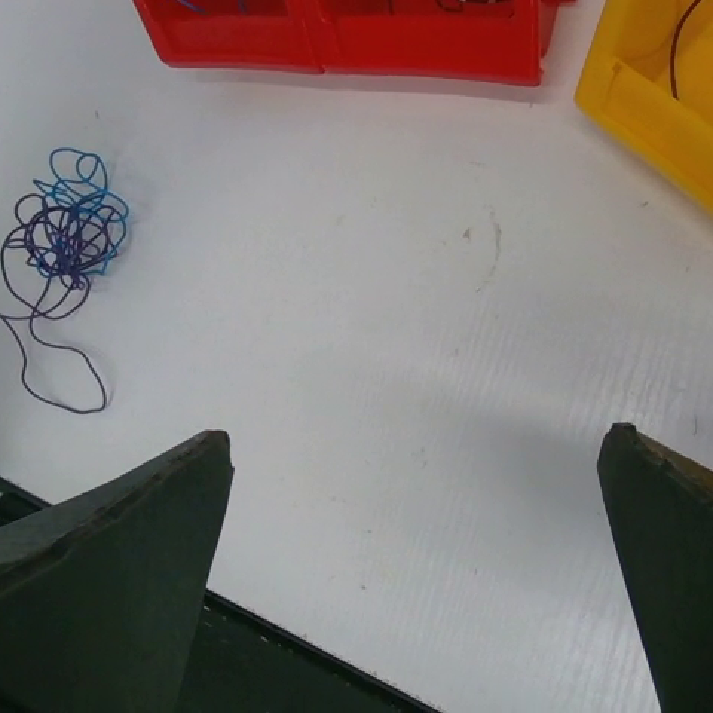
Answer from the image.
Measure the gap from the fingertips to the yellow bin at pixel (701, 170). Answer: around 17.7 centimeters
